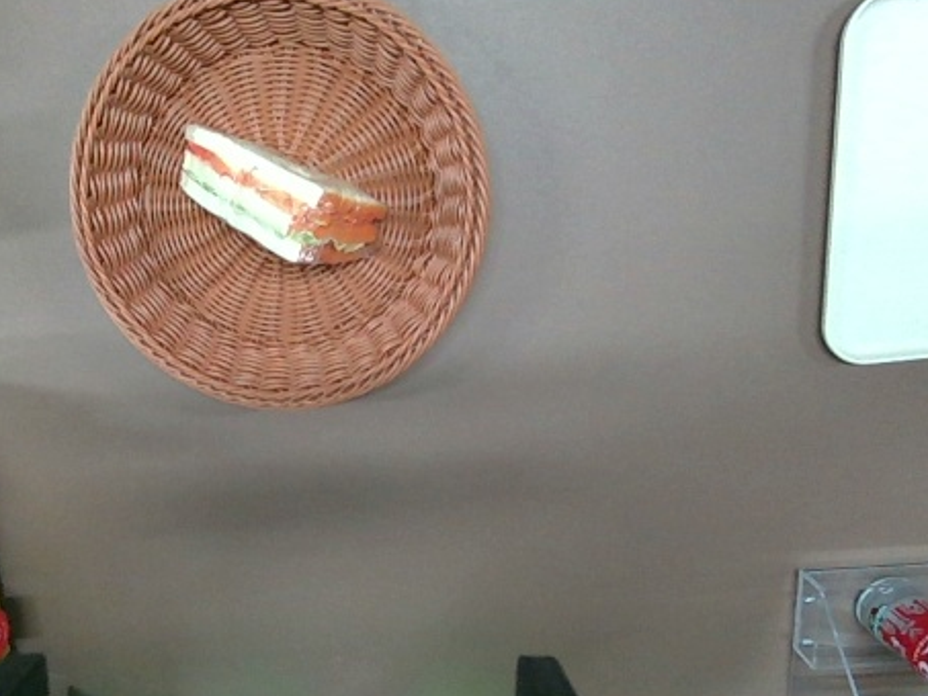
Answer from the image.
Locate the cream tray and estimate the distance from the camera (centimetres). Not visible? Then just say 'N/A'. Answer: (x=916, y=177), 57.6 centimetres
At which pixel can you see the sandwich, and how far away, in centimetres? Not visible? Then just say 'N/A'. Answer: (x=281, y=199), 49.2 centimetres
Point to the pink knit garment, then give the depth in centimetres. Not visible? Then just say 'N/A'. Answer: N/A
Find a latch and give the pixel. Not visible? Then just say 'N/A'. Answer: N/A
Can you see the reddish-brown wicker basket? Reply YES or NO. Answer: YES
